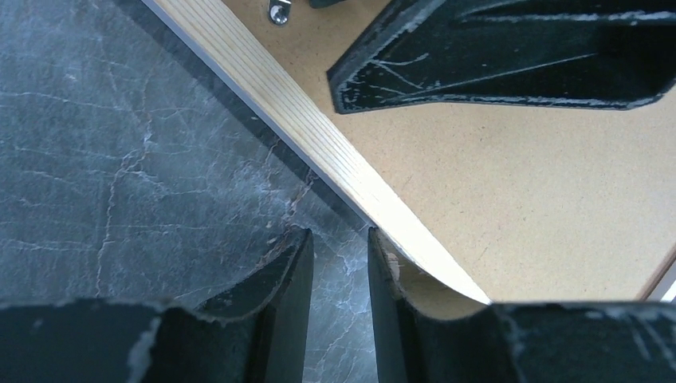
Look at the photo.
Could you estimate how far the beam at (200,20) is from the fingertips of the gripper? Round it. about 9 cm
